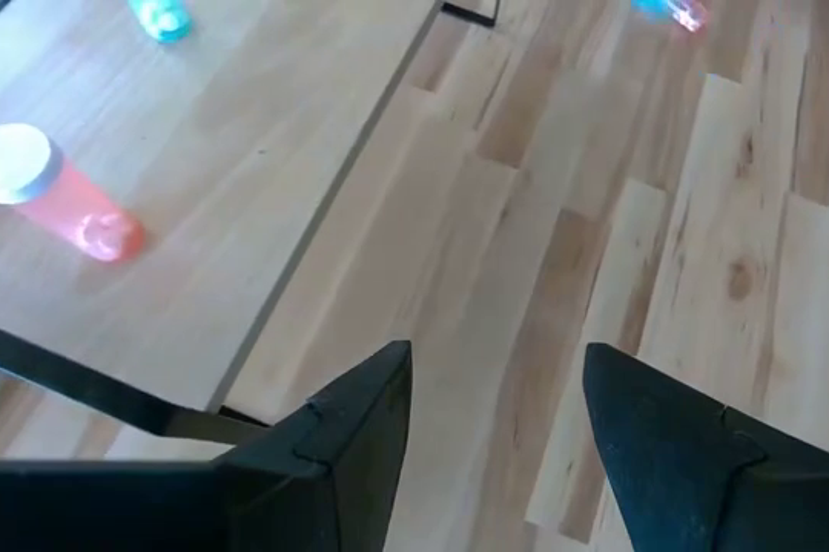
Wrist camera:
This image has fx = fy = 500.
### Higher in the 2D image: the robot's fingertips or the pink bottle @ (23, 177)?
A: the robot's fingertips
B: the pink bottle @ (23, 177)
B

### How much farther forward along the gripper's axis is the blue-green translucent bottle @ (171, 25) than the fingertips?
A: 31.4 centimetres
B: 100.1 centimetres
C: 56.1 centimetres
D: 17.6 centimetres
D

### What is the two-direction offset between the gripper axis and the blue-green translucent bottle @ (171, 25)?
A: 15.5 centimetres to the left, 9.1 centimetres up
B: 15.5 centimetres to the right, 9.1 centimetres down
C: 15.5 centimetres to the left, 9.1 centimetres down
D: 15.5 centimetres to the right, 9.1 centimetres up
A

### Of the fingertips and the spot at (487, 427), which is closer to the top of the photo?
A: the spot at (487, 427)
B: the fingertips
B

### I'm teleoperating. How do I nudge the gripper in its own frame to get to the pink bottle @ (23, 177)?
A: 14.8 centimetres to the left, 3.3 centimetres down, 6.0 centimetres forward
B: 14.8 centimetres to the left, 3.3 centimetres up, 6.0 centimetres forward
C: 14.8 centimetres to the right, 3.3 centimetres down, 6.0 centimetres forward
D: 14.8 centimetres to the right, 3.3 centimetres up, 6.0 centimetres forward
B

